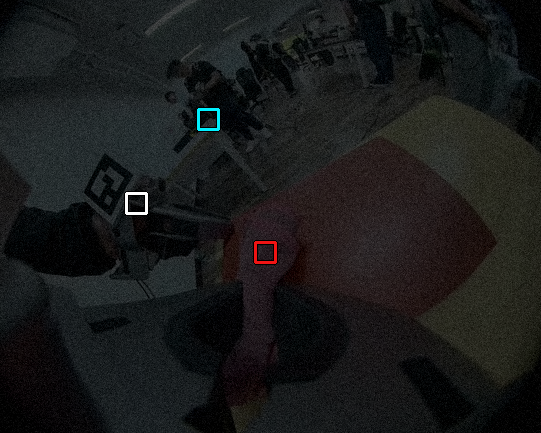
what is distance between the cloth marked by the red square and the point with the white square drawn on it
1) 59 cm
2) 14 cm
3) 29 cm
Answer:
2) 14 cm
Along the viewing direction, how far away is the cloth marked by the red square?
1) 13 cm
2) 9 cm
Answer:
2) 9 cm
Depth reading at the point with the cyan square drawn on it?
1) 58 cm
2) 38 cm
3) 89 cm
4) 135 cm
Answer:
4) 135 cm
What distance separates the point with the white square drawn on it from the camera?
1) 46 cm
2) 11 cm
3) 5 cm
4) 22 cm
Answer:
2) 11 cm
